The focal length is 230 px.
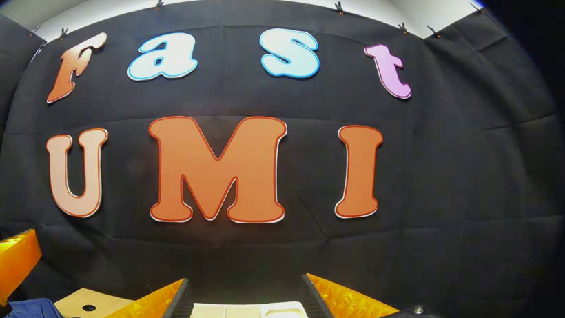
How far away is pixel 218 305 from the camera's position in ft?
1.151

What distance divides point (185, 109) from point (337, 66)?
0.457 m

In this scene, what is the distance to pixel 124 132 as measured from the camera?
0.479 meters

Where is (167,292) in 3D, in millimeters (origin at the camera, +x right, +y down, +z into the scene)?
(-71, 97, 104)

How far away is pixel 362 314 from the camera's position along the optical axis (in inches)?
3.23

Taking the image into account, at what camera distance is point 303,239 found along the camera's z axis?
0.547 metres

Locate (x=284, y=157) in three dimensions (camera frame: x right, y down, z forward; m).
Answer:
(0.006, -0.004, 0.541)

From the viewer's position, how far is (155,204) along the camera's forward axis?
0.485 metres

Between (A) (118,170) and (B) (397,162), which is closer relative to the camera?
(A) (118,170)

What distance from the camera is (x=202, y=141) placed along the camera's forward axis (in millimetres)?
507

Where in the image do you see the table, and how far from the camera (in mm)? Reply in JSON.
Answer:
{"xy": [98, 303], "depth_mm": 404}

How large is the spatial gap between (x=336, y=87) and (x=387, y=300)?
82.7cm

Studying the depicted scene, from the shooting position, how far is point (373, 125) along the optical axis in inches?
23.57

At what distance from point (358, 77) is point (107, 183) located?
0.807m

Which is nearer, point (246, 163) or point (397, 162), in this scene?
point (246, 163)

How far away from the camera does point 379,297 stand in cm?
58.5

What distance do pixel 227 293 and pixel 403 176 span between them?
66.4 cm
